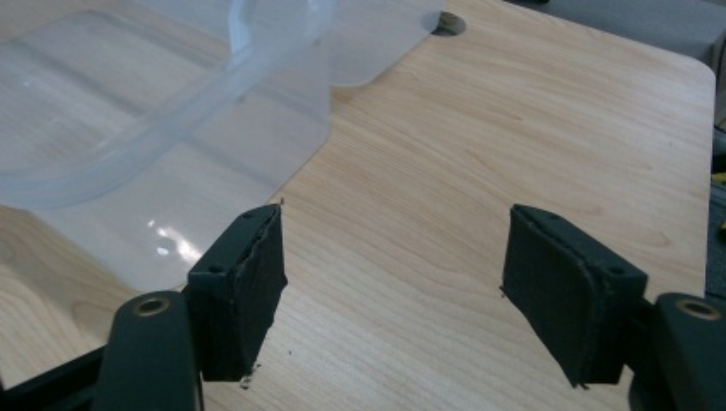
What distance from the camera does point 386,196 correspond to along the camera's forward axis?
0.247m

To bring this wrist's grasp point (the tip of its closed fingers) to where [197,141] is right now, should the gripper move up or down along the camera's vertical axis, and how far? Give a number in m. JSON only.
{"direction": "up", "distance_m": 0.038}

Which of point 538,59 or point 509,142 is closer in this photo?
point 509,142

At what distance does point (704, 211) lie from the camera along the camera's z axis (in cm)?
24.9

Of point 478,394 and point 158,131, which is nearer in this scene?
point 158,131

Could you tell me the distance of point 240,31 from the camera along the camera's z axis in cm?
16.7

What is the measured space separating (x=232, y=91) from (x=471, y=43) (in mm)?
279

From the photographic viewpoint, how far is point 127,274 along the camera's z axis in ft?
0.680

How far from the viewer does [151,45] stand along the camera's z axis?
0.338 meters

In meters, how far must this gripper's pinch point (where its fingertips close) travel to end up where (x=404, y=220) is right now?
0.125

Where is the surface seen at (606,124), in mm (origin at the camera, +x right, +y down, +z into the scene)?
(197, -65, 298)

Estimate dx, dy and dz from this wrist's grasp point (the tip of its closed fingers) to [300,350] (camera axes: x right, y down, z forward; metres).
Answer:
(-0.040, 0.067, 0.075)

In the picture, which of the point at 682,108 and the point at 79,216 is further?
the point at 682,108

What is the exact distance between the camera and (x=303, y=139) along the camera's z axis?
0.810ft

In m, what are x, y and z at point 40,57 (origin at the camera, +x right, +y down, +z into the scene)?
(-0.280, -0.128, 0.321)

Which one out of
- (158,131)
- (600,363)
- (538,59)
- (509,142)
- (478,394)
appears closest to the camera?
(600,363)

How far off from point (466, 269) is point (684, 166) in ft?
0.644

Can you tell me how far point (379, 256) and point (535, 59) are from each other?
0.853ft

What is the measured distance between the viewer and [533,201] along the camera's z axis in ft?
0.816

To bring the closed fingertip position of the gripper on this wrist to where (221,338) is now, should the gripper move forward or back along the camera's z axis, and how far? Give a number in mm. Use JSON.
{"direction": "back", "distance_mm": 44}

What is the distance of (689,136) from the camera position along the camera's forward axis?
292mm

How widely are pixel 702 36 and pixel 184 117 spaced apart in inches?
62.24

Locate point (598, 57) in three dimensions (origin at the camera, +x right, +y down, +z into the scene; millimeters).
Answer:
(226, -141, 354)

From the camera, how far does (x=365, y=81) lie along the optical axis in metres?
0.309

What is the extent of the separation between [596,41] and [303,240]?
357 millimetres

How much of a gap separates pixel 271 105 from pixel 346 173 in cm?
7.3

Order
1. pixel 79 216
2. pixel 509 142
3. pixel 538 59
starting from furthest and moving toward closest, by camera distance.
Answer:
pixel 538 59 → pixel 509 142 → pixel 79 216
